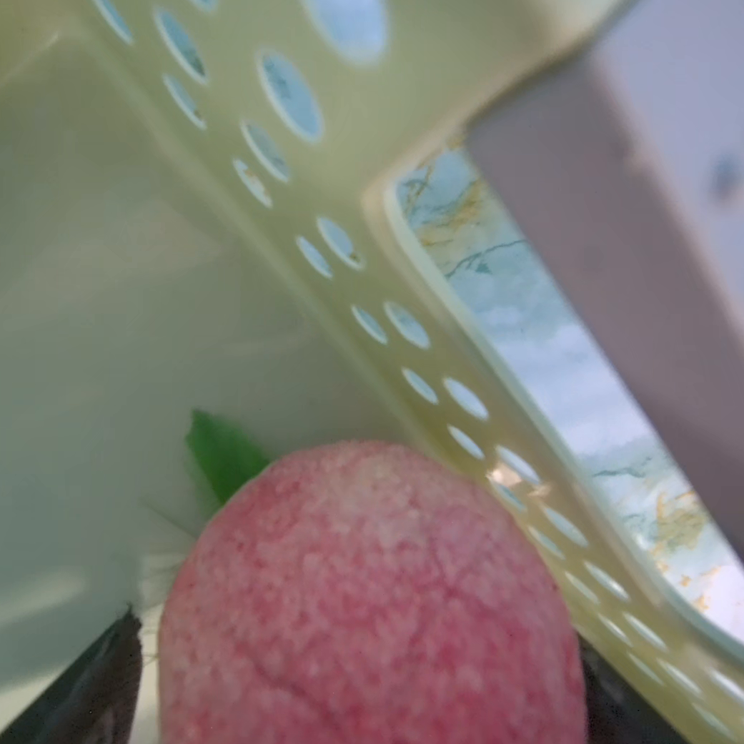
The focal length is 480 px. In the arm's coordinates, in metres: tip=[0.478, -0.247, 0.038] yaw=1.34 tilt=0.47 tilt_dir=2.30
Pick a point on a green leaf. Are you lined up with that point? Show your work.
Green leaf: pixel (231, 460)
Where the gripper would land: (309, 596)
Offset right in the image ≈ -0.018 m
Offset up in the image ≈ 0.033 m
Image right, in the arm's axes = (cos(yaw), sin(yaw)) = (cos(1.34), sin(1.34)) = (0.229, 0.973)
Image up, in the arm's axes = (-sin(yaw), cos(yaw)) = (-0.973, 0.229)
Move = offset right * image right + offset up * image up = -0.018 * (0.229, 0.973) + 0.033 * (-0.973, 0.229) = (-0.036, -0.010) m
Goal = tip + move = (0.478, -0.247) + (-0.036, -0.010) = (0.442, -0.257) m
Distance to move = sqrt((-0.036)^2 + (-0.010)^2) = 0.037 m
Lined up (within 0.02 m)? 0.037 >= 0.02, so no
